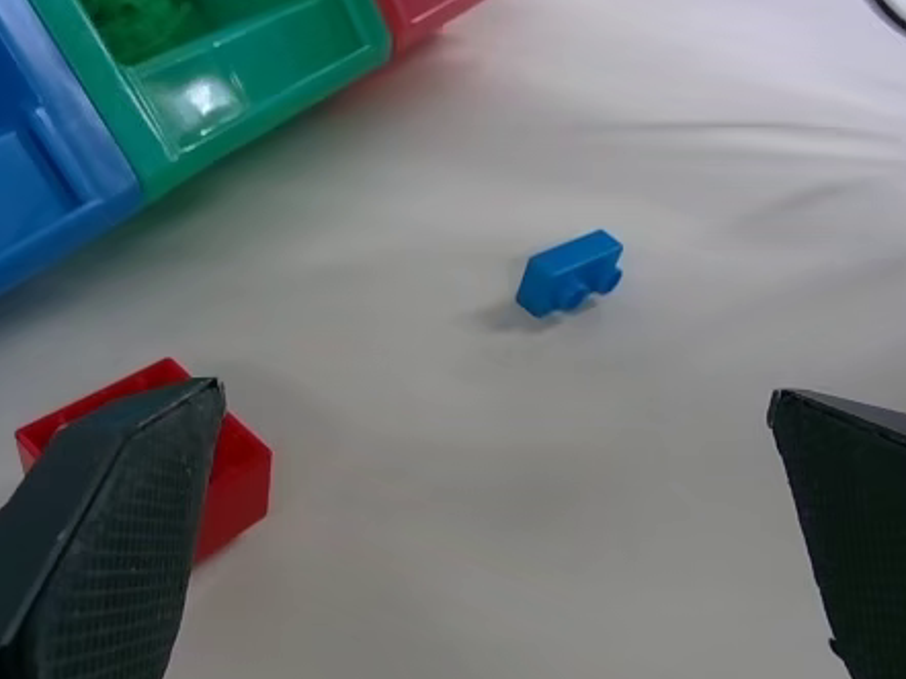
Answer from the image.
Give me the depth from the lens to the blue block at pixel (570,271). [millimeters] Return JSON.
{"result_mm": 220}
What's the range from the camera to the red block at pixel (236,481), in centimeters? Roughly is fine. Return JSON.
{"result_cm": 14}
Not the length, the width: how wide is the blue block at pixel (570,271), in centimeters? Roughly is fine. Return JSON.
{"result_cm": 2}
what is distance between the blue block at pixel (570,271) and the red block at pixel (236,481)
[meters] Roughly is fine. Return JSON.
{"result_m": 0.12}
